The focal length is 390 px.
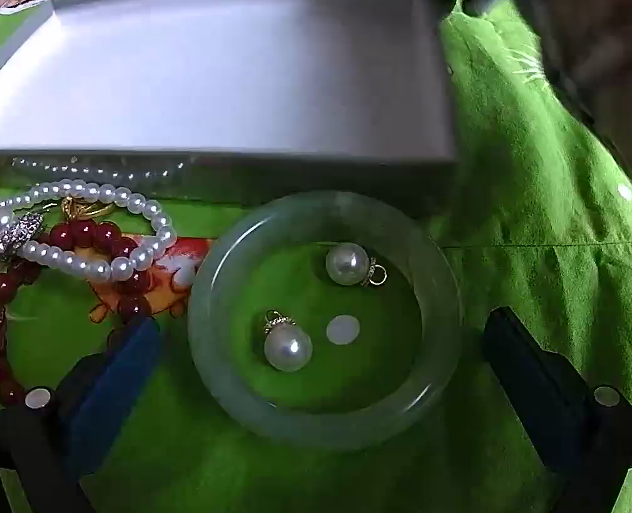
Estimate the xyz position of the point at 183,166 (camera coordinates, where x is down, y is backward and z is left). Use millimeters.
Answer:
(-30, -127, 47)

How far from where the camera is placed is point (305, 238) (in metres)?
0.125

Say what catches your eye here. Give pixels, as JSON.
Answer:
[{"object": "pearl strand", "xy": [101, 267]}, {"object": "pale jade bangle", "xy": [321, 428]}]

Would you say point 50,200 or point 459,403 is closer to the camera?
point 459,403

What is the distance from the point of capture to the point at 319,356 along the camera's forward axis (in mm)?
114

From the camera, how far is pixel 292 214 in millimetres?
117

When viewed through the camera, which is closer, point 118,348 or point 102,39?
point 118,348

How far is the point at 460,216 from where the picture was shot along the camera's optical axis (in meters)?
0.135

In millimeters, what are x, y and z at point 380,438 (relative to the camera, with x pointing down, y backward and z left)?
(47, -90, -16)

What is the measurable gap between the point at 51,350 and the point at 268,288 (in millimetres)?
85

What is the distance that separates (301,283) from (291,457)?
2.19 inches

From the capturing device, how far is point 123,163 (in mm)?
130

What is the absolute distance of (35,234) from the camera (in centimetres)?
12.1

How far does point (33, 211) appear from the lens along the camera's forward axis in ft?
0.465

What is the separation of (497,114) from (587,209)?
0.063m

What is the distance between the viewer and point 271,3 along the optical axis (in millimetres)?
216

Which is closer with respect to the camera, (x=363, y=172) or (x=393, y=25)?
(x=363, y=172)

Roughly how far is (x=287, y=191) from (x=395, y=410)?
78 millimetres
